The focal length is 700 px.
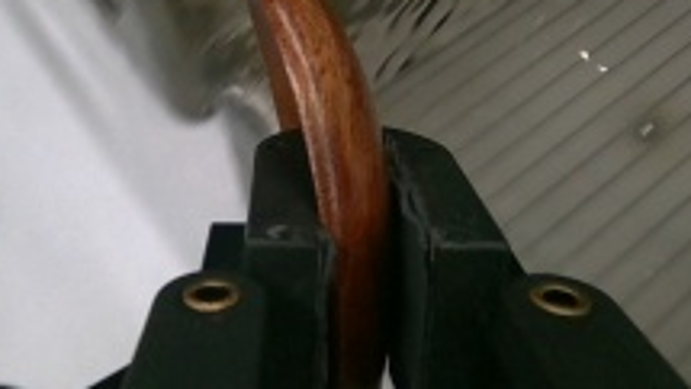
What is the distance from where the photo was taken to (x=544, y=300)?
0.235ft

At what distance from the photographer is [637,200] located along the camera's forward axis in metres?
0.245

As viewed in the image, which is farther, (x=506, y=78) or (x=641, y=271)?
(x=506, y=78)

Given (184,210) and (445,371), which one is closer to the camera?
(445,371)

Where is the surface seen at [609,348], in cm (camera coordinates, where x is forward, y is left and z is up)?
(6.5, -2.3, -1.3)

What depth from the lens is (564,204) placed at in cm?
24.5

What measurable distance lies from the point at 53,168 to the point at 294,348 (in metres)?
0.208

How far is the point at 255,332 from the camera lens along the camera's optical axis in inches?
2.51

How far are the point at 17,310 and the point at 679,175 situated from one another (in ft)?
0.749

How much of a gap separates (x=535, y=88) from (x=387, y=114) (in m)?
0.056

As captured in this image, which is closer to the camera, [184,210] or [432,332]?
[432,332]

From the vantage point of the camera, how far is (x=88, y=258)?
9.31 inches

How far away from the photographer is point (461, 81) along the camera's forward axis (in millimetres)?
270

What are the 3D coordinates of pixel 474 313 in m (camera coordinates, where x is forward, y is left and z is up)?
(0.074, -0.013, -0.012)

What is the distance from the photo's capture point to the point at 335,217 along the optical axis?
82 millimetres

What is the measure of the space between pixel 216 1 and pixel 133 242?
8.8 cm

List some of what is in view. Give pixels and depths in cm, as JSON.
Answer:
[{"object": "wooden spoon", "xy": [319, 91], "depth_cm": 8.2}]

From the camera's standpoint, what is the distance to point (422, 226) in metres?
0.077
